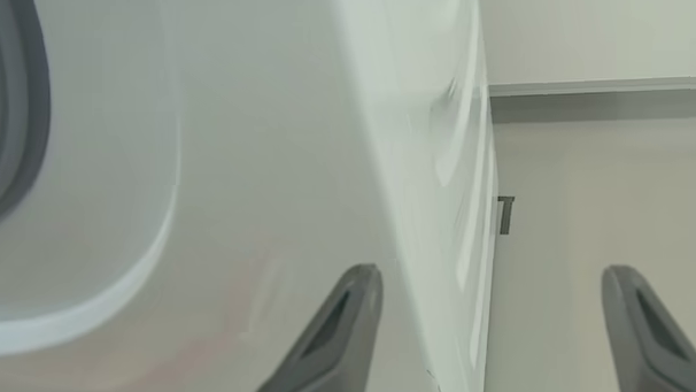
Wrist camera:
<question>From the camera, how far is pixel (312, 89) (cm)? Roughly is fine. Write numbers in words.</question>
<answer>twenty-three centimetres</answer>
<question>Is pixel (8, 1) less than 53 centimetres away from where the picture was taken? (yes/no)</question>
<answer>yes</answer>
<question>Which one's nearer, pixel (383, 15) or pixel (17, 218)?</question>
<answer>pixel (383, 15)</answer>
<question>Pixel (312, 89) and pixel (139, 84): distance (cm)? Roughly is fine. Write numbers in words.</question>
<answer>eight centimetres</answer>
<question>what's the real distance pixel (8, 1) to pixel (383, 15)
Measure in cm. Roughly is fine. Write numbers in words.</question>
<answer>fifteen centimetres</answer>
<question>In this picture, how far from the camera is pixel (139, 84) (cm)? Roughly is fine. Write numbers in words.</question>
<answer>twenty-seven centimetres</answer>
